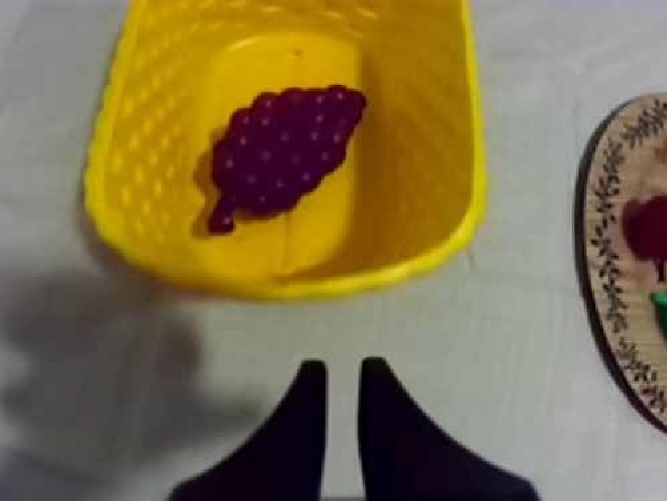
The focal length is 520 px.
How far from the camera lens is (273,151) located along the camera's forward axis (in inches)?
11.71

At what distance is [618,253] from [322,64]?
26.5 cm

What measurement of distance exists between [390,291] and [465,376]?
7.5 cm

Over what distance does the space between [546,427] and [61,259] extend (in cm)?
35.3

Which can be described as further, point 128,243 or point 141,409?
point 141,409

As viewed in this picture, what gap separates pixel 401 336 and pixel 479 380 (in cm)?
6.1

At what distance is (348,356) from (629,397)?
21.5 cm

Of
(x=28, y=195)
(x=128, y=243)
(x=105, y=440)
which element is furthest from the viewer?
(x=28, y=195)

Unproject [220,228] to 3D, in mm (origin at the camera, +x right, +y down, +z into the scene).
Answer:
(-70, -14, 312)

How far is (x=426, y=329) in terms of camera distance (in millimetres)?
330

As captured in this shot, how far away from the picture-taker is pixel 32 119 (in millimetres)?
343

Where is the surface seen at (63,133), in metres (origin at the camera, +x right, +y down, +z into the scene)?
(-0.203, -0.088, 0.342)

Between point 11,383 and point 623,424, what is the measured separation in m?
0.439

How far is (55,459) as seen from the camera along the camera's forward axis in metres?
0.287

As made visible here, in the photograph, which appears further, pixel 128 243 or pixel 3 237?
pixel 3 237

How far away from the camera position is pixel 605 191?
0.359m

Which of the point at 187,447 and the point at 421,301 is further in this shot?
the point at 421,301

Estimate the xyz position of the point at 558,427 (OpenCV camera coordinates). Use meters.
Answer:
(0.156, 0.122, 0.318)

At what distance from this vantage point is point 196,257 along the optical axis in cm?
32.7

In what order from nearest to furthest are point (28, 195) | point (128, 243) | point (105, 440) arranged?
point (128, 243) < point (105, 440) < point (28, 195)

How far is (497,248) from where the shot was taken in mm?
349

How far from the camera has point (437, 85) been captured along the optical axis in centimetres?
28.8

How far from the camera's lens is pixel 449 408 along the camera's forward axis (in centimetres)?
31.8
